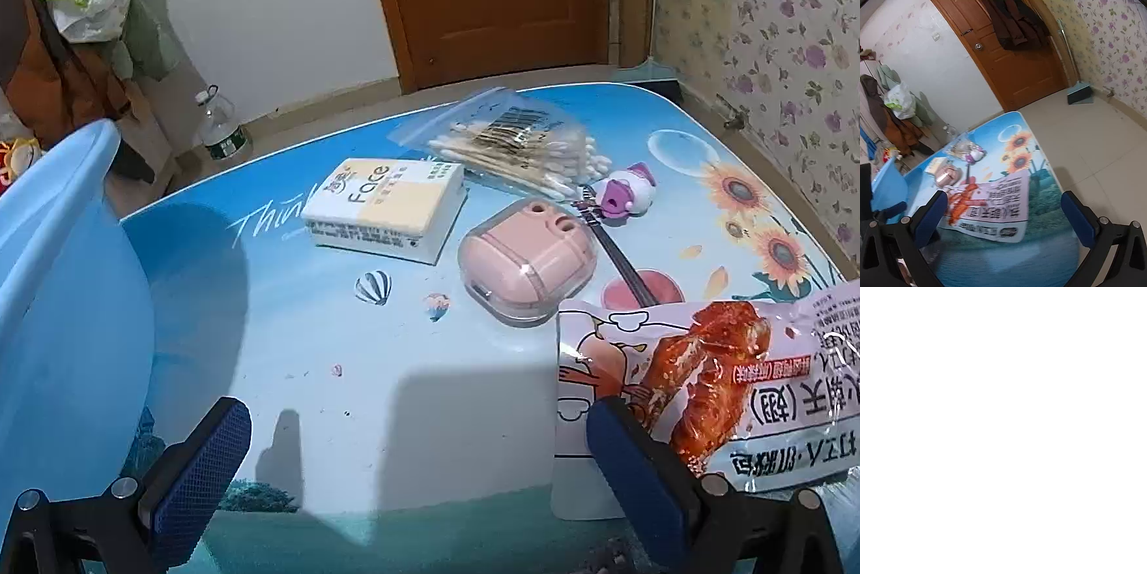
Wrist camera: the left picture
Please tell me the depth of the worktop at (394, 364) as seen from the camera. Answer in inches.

5.6 in.

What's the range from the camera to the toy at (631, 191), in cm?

Close to 15.5 cm.

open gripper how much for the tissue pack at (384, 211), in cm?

About 6.9 cm across.

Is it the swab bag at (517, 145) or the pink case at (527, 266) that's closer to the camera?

It's the pink case.

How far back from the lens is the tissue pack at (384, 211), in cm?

The depth is 16.4 cm.

